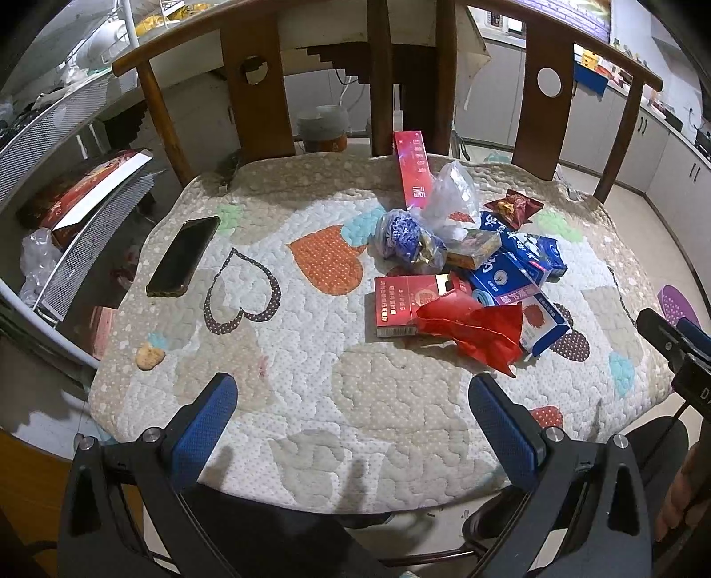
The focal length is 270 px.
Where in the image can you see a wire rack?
[96,235]

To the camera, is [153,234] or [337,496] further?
[153,234]

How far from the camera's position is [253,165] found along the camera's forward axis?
1.311 ft

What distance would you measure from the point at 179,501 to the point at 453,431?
218 mm

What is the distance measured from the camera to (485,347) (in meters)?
0.214

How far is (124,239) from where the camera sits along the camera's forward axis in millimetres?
455

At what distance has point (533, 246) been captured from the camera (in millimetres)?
279

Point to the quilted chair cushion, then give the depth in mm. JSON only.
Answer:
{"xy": [276, 400], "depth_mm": 231}

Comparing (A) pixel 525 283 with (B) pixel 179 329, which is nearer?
(A) pixel 525 283

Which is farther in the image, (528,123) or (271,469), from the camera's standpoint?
(528,123)

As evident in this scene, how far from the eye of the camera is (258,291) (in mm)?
310

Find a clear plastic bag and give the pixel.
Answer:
(449, 196)

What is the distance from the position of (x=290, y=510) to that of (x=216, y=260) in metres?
0.321

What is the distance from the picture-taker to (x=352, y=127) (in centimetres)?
138.9

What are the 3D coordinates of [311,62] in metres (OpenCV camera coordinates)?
(-0.175, -0.962, 0.813)

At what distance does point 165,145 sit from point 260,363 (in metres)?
0.415

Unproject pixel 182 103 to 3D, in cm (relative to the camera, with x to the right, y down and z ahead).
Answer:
(-60.2, -67.9, 64.2)

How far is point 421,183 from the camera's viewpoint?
1.100 ft

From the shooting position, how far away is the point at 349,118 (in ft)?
4.412

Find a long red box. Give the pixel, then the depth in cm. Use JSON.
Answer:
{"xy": [413, 169], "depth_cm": 33.7}

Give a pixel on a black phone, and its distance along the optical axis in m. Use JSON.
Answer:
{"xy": [185, 256], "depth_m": 0.352}

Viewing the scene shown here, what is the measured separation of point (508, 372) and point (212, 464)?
0.912 ft

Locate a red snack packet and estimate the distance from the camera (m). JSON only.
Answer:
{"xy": [513, 207], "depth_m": 0.331}
